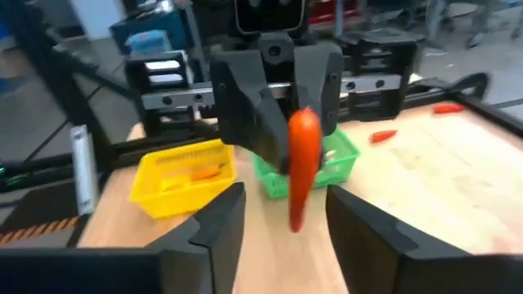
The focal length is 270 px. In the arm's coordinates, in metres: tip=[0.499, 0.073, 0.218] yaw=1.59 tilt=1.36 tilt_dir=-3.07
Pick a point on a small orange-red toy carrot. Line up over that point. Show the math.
Small orange-red toy carrot: pixel (306, 135)
Going straight down, the gripper lands at: (289, 193)
Offset right in the picture ≈ 0.010 m
Offset up in the picture ≈ 0.000 m
Picture right, in the arm's axes = (cos(yaw), sin(yaw)) = (cos(1.59), sin(1.59)) = (-0.019, 1.000)
Picture up, in the arm's axes = (-sin(yaw), cos(yaw)) = (-1.000, -0.019)
Move = offset right × picture right + offset up × picture up = 0.010 × (-0.019, 1.000) + 0.000 × (-1.000, -0.019) = (0.000, 0.010) m
Goal = tip + move = (0.499, 0.073) + (0.000, 0.010) = (0.499, 0.083) m
Distance to move = √(0.000² + 0.010²) = 0.010 m
Lined up already (within 0.02 m)? 0.010 < 0.02, so yes
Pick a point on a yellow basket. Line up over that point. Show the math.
Yellow basket: pixel (175, 175)
Going straight down, the gripper lands at: (289, 193)
Offset right in the picture ≈ -0.210 m
Offset up in the picture ≈ 0.287 m
Picture right, in the arm's axes = (cos(yaw), sin(yaw)) = (cos(1.59), sin(1.59)) = (-0.019, 1.000)
Picture up, in the arm's axes = (-sin(yaw), cos(yaw)) = (-1.000, -0.019)
Move = offset right × picture right + offset up × picture up = -0.210 × (-0.019, 1.000) + 0.287 × (-1.000, -0.019) = (-0.283, -0.215) m
Goal = tip + move = (0.499, 0.073) + (-0.283, -0.215) = (0.216, -0.142) m
Distance to move = √((-0.283)² + (-0.215)²) = 0.355 m
Lined up already (within 0.02 m)? 0.355 ≥ 0.02, so no
